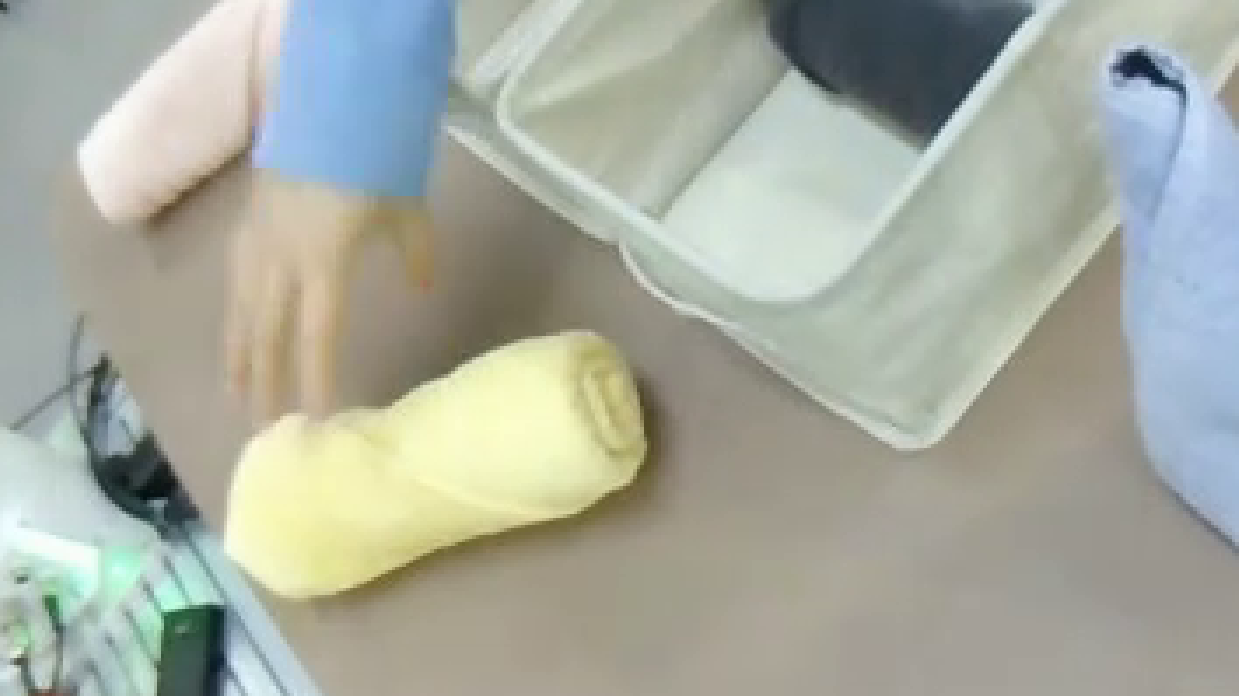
Can I get the width of the yellow roll seen at (516, 442), in cm? ~7.7 cm.
the depth at the yellow roll seen at (516, 442), in cm? ~56.9 cm.
What's the z-distance of the pink roll seen at (180, 120) from the camera, in cm? ~82.8 cm.
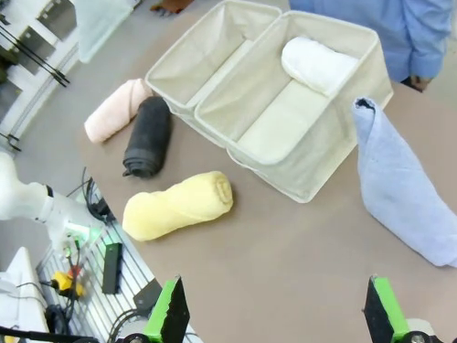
the depth at the yellow roll seen at (198, 199), in cm? ~56.6 cm.
What's the z-distance of the pink roll seen at (119, 108) from the camera, in cm? ~81.8 cm.
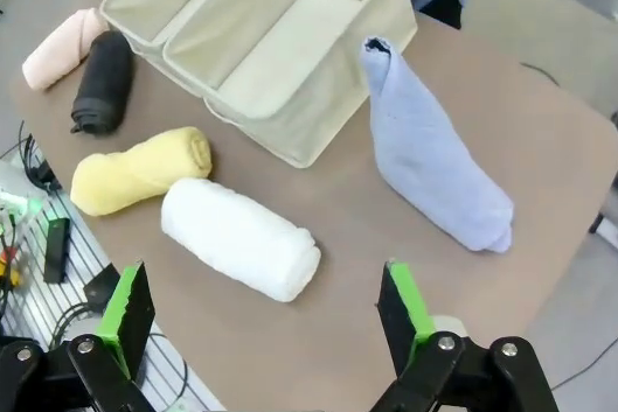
the depth at the towel seen at (423, 158), in cm? ~39.9 cm.
What's the z-distance of the pink roll seen at (64, 47) from the camera, in cm? ~81.8 cm.
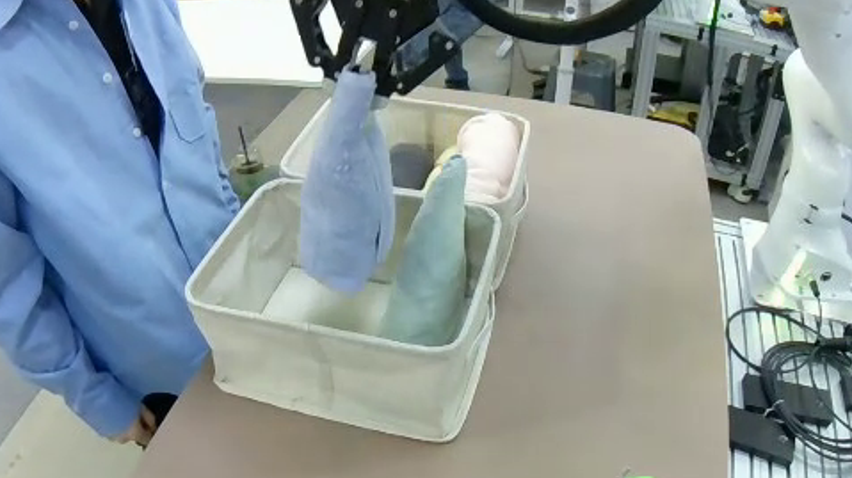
the depth at the towel seen at (347, 187), in cm? ~48.6 cm.
